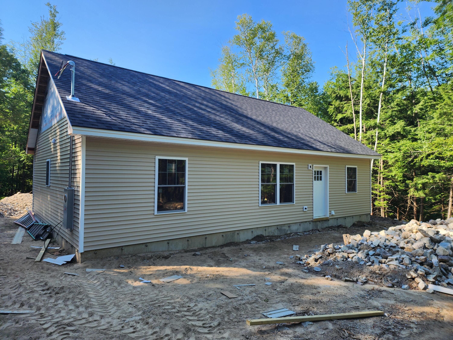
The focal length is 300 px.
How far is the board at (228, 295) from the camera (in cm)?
509.1
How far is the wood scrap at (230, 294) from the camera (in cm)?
509.1
